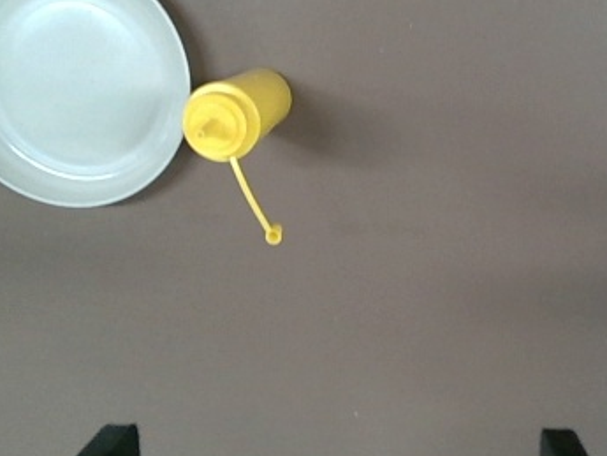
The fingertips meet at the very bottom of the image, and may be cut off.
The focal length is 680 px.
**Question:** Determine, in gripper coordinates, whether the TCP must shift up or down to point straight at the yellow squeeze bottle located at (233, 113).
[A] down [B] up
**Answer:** [B]

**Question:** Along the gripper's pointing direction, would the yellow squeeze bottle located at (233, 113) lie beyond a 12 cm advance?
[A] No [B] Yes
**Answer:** [B]

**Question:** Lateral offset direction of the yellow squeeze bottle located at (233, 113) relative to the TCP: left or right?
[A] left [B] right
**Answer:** [A]

